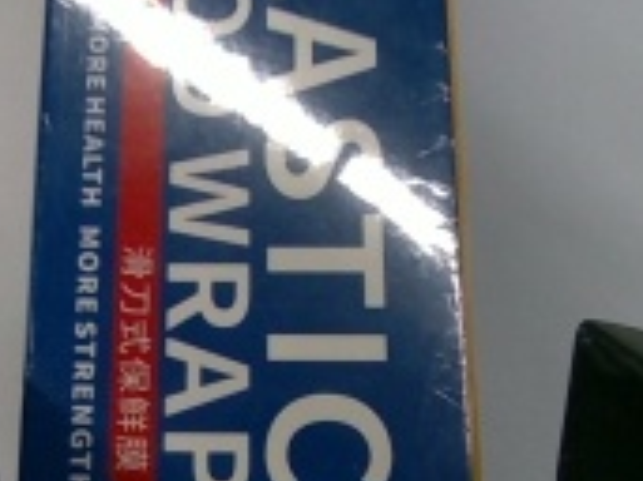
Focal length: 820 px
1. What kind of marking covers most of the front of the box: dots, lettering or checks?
Lettering
2. Give me the depth of the surface at <633, 388>. Tell me briefly.
Close to 87 mm.
3. which of the surface at <362, 31> and the surface at <569, 298> does the camera see from farther away
Answer in a sentence.
The surface at <569, 298> is further away.
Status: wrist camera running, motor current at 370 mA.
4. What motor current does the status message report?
The motor current is 370 mA.
5. In this image, which is closer: the surface at <554, 343> or the surface at <381, 479>? Answer in a sentence.
It's the surface at <381, 479>.
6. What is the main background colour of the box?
Blue
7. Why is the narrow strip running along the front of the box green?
It's red, not green.
8. How far off is the box located at <253, 332> from whoever took this picture? Answer in a sentence.
It's 94 mm away.
